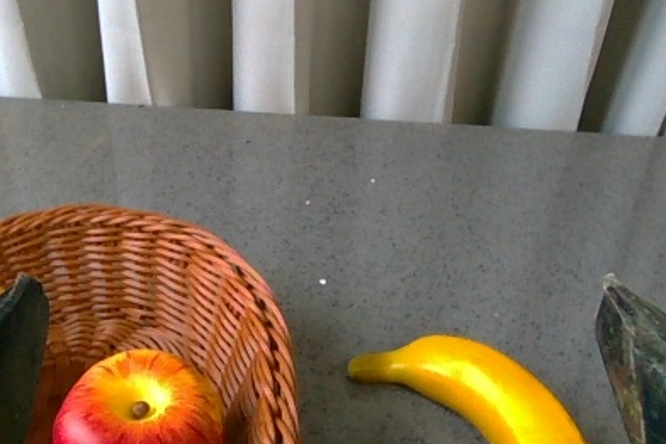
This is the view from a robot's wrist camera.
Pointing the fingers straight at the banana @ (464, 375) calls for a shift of 104 millimeters to the right and 212 millimeters down.
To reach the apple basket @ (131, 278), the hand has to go left.
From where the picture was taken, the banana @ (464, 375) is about 362 millimeters away.
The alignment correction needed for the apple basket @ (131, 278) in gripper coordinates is 83 millimeters to the left and 200 millimeters down.
